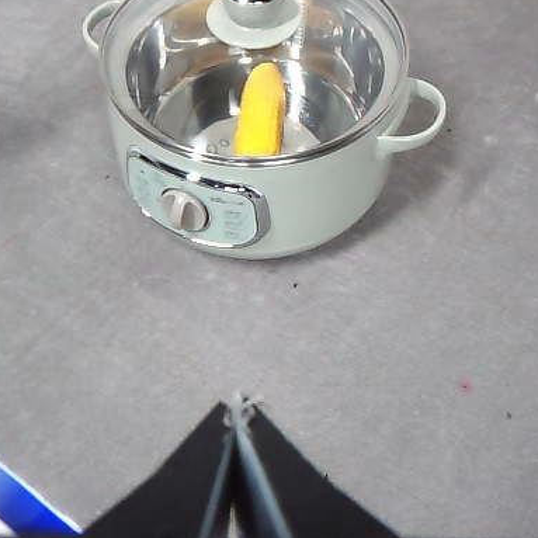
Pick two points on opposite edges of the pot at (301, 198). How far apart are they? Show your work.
True size ≈ 24.4 cm
Edges: (123, 167), (404, 30)
Size in the image = √((404 - 123)² + (167 - 30)²) = 313 px
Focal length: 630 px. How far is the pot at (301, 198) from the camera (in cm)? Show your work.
Distance = focal length × true size / size in the image = 630 × 24.4 / 313 = 49.1 cm
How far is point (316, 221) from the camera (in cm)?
49.8
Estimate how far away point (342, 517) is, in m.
0.085
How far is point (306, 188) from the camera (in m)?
0.461
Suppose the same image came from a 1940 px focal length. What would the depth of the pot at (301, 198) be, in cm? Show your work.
Distance = focal length × true size / size in the image = 1940 × 24.4 / 313 = 151.2 cm
